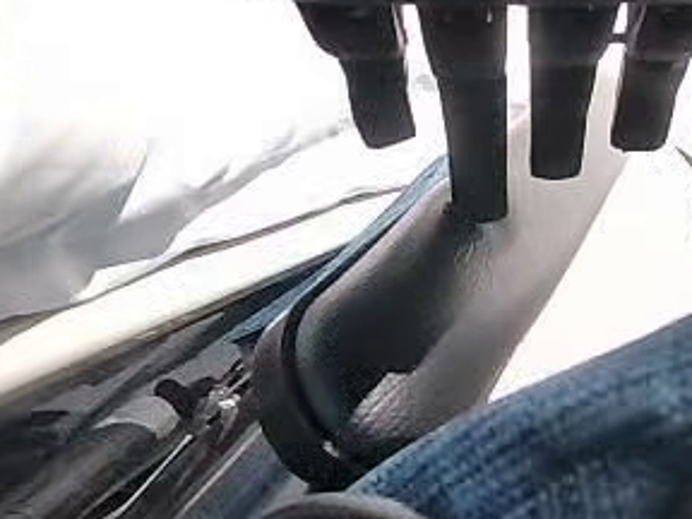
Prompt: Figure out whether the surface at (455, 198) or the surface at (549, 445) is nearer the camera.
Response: the surface at (549, 445)

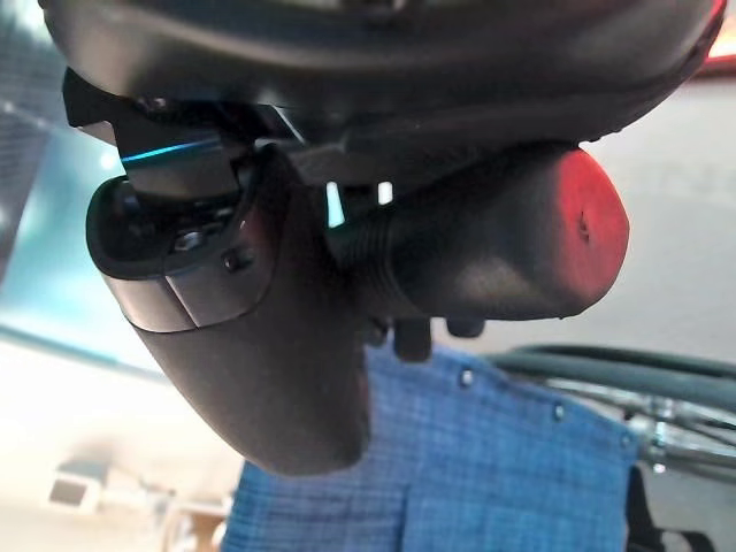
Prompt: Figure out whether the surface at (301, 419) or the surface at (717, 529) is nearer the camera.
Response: the surface at (301, 419)

